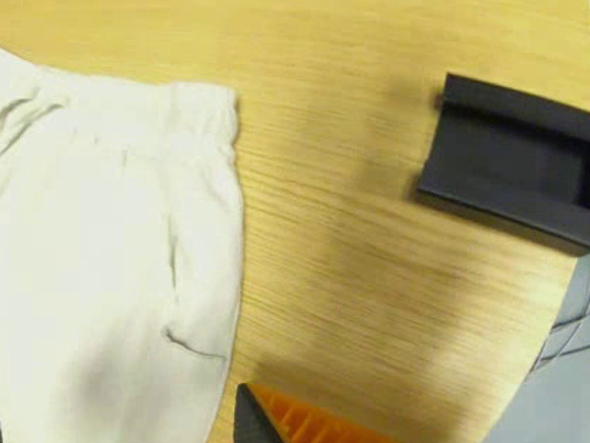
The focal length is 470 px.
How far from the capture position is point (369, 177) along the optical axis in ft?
0.674

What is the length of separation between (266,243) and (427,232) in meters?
0.073

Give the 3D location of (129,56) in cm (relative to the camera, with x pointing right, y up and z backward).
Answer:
(-10.1, 12.3, -26.5)

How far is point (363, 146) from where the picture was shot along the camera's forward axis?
21.0cm

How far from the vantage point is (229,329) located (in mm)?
197

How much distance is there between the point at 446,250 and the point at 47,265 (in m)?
0.196

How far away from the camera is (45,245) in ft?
0.717

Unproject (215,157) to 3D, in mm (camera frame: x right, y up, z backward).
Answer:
(-39, 35, -220)

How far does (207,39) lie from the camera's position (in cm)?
25.2

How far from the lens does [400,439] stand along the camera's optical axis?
0.171 metres

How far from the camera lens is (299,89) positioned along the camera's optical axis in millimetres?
226

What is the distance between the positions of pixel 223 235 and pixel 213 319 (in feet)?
0.143

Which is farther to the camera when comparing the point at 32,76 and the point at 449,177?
the point at 32,76

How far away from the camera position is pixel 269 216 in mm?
212

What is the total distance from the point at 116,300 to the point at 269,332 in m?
0.075

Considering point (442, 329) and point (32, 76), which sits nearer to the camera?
point (442, 329)

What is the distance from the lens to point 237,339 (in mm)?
198

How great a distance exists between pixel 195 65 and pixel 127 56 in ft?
0.183

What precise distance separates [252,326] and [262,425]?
79 millimetres

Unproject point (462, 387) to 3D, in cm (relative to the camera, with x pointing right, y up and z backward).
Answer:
(7.6, -7.4, -17.2)
